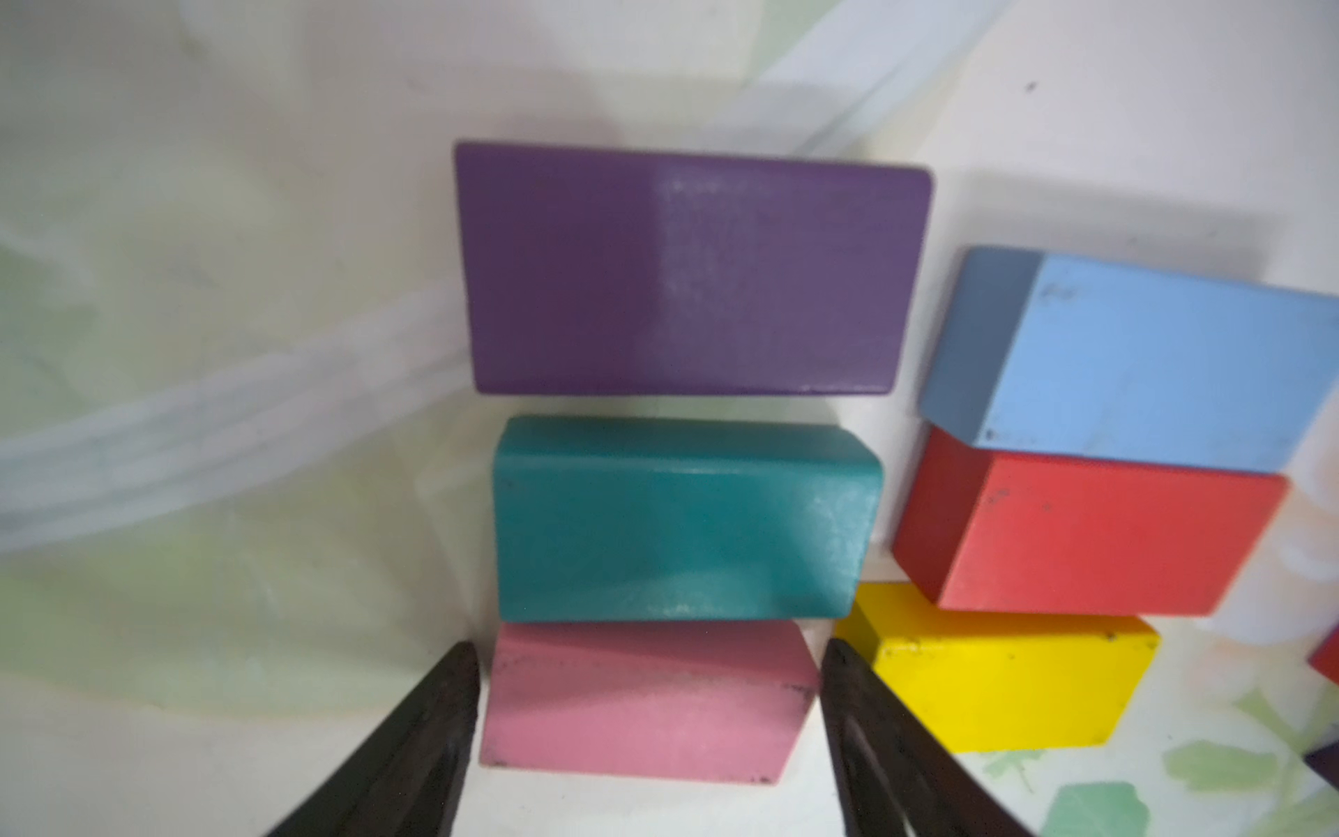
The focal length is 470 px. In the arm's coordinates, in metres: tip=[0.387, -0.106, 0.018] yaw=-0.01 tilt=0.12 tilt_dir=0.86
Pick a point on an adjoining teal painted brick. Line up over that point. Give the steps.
Adjoining teal painted brick: pixel (680, 522)
Going straight down, the gripper lands at: (655, 670)
Gap right in the picture ≈ 0.004 m
Gap up in the picture ≈ 0.039 m
Picture right, in the arm's axes = (cos(yaw), sin(yaw)) = (cos(-0.01), sin(-0.01)) = (1.000, -0.010)
Picture up, in the arm's axes = (-sin(yaw), cos(yaw)) = (0.010, 1.000)
Move = gap right * picture right + gap up * picture up = 0.004 * (1.000, -0.010) + 0.039 * (0.010, 1.000) = (0.004, 0.039) m
Goal = tip + move = (0.387, -0.106) + (0.004, 0.039) = (0.391, -0.067) m
Distance to move = sqrt(0.004^2 + 0.039^2) = 0.039 m
Lined up to begin with (within 0.02 m)? 0.039 >= 0.02, so no
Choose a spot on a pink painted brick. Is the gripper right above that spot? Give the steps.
Pink painted brick: pixel (637, 714)
Going straight down, the gripper lands at: (655, 670)
Gap right in the picture ≈ -0.004 m
Gap up in the picture ≈ 0.002 m
Picture right, in the arm's axes = (cos(yaw), sin(yaw)) = (cos(-0.01), sin(-0.01)) = (1.000, -0.010)
Picture up, in the arm's axes = (-sin(yaw), cos(yaw)) = (0.010, 1.000)
Move = gap right * picture right + gap up * picture up = -0.004 * (1.000, -0.010) + 0.002 * (0.010, 1.000) = (-0.004, 0.002) m
Goal = tip + move = (0.387, -0.106) + (-0.004, 0.002) = (0.383, -0.104) m
Distance to move = sqrt((-0.004)^2 + 0.002^2) = 0.004 m
Lined up (within 0.02 m)? 0.004 < 0.02, so yes
